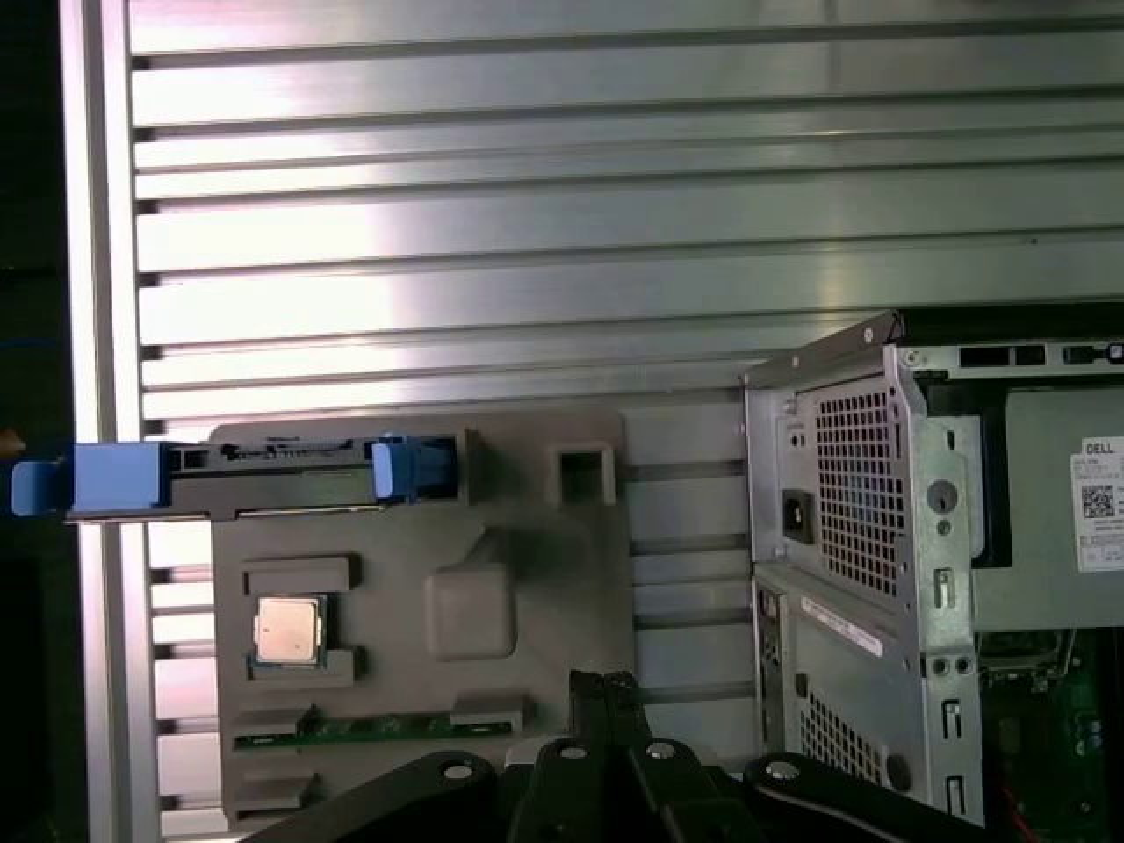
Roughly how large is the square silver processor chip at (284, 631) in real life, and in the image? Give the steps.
Actual span ≈ 3.3 cm
Edge pixels: (255, 631), (322, 631)
Span in pixels = 322 - 255 = 67 px
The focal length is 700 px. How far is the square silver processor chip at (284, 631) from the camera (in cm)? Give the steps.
Depth = focal length * actual span / span in pixels = 700 * 3.3 / 67 = 34.5 cm
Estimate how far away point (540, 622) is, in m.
0.36
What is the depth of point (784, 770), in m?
0.11
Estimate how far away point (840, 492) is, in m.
0.29
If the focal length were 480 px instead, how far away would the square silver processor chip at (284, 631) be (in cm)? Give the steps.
Depth = focal length * actual span / span in pixels = 480 * 3.3 / 67 = 23.6 cm
